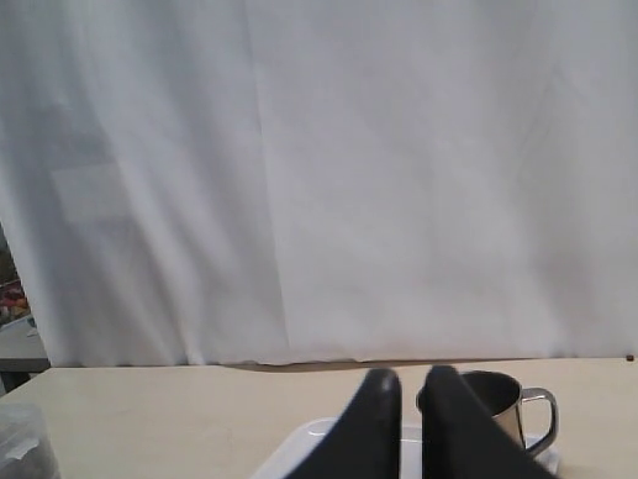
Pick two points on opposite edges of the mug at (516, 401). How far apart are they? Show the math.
Actual size ≈ 7.7 cm
Opposite edges: (485, 370), (554, 439)
Size in pixels = √((554 - 485)² + (439 - 370)²) = 98 px
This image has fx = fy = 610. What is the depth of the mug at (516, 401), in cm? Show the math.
Distance from the camera = focal length × actual size / size in pixels = 610 × 7.7 / 98 = 47.9 cm
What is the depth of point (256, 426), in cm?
65.5
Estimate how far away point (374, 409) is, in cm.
9.6
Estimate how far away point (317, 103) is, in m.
0.665
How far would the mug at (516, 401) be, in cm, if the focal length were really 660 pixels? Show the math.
Distance from the camera = focal length × actual size / size in pixels = 660 × 7.7 / 98 = 51.9 cm
